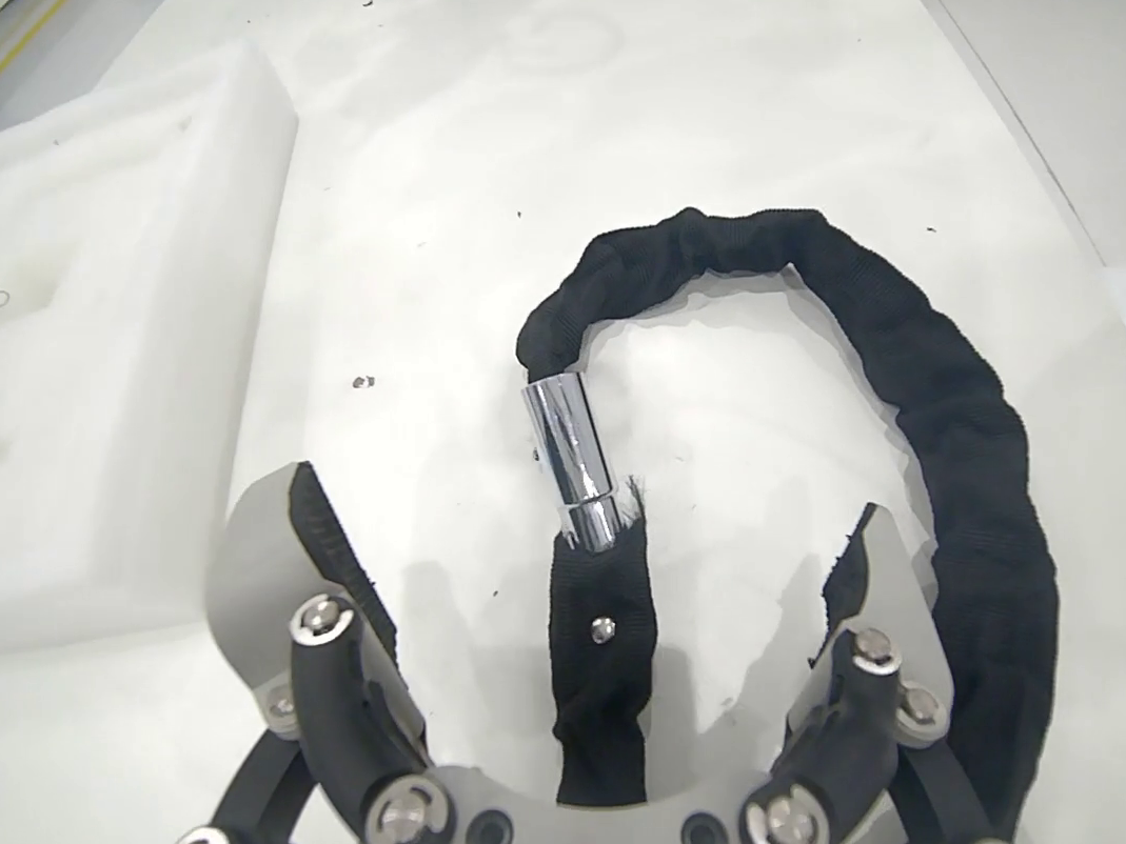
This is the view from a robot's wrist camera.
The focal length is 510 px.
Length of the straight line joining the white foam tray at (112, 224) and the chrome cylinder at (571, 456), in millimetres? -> 262mm.
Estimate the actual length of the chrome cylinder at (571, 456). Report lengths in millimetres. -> 48mm.
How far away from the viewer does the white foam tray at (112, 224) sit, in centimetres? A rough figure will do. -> 22cm.
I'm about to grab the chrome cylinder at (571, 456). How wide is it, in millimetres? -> 15mm.
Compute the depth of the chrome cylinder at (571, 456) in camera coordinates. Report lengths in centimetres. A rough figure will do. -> 13cm.
